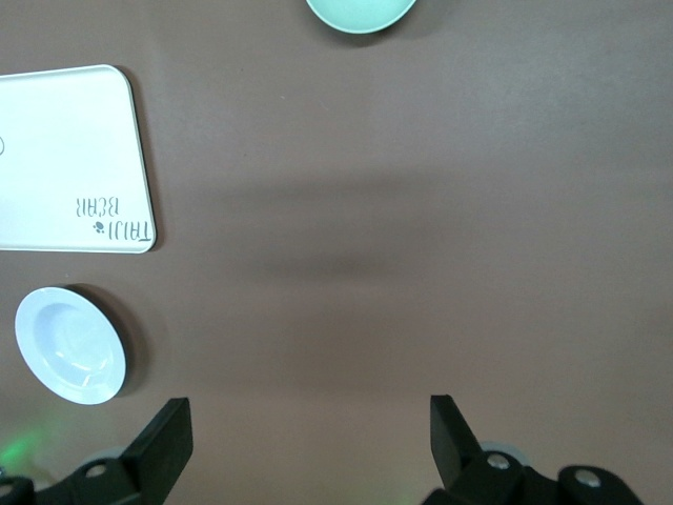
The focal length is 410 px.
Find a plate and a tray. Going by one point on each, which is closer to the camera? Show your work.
Plate: pixel (69, 345), depth ≈ 71.3 cm
Tray: pixel (67, 157), depth ≈ 60.9 cm
Depths: 60.9 < 71.3
Answer: tray
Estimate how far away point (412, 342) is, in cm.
55.9
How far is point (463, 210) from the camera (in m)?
0.494
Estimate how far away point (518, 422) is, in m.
0.553
